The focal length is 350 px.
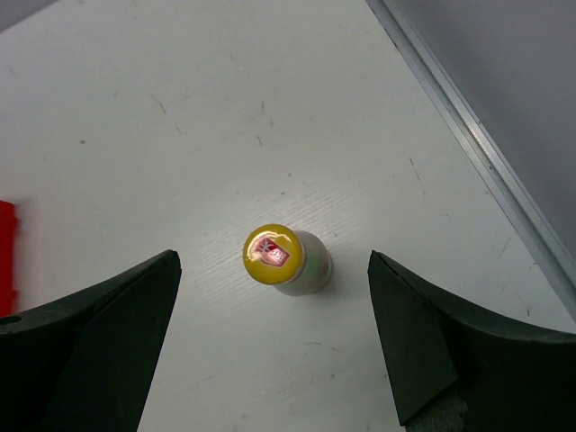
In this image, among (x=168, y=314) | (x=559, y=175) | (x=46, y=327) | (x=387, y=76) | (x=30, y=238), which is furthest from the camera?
(x=30, y=238)

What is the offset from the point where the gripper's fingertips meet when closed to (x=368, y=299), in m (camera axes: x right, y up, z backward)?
(0.088, -0.063, -0.210)

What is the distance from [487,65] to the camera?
36.0 centimetres

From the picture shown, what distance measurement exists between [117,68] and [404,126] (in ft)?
1.21

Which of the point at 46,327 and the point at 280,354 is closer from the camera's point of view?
the point at 46,327

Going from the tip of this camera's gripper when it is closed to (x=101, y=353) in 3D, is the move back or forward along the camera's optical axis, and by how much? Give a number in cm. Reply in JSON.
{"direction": "back", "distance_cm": 6.3}

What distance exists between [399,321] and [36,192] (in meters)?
0.49

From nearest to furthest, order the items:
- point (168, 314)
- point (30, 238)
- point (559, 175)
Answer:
point (168, 314)
point (559, 175)
point (30, 238)

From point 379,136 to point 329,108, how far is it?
0.07 m

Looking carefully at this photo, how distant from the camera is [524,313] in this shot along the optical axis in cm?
33.5

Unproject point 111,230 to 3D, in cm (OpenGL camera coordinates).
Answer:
(-21.0, -1.1, -41.6)

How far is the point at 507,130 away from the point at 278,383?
14.22 inches

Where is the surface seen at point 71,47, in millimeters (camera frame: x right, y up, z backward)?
(-292, 235, -470)

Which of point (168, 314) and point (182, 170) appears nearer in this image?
point (168, 314)

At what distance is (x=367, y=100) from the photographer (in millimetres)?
396

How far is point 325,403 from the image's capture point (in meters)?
0.35

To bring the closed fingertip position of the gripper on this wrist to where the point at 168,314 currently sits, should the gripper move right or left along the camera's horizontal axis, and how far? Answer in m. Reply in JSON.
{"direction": "left", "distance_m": 0.040}

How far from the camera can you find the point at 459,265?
35.1 cm

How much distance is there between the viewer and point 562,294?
33.8 cm

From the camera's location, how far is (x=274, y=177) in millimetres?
397

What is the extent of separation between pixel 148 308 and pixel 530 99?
376 millimetres

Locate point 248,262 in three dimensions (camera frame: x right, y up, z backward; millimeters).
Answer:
(-21, -22, -190)

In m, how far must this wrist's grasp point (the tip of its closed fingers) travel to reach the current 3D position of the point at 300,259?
0.04

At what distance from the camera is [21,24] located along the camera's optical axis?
0.49 metres

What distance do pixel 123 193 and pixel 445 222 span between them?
1.202ft

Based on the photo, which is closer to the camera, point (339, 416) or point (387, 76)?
point (339, 416)

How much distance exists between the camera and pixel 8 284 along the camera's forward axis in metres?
0.41
